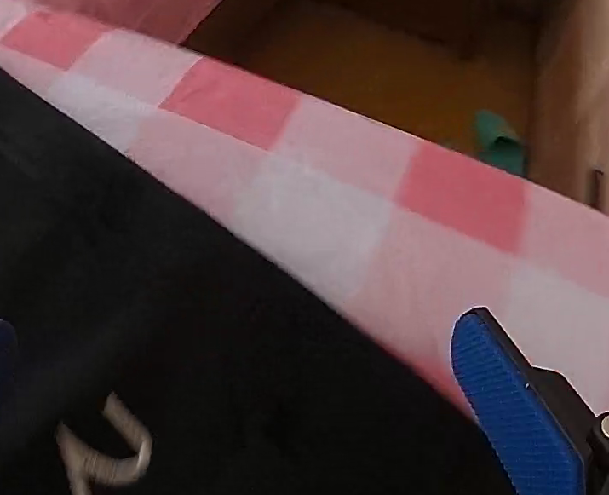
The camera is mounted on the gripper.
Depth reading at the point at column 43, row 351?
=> Roughly 0.160m
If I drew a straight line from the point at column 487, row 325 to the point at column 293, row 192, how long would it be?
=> Roughly 0.120m
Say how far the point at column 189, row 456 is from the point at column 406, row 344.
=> Roughly 0.084m
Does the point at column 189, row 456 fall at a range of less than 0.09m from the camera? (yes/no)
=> No
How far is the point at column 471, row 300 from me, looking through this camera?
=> Roughly 0.195m
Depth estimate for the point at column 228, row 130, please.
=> Roughly 0.221m
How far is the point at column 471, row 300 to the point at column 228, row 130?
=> Roughly 0.123m
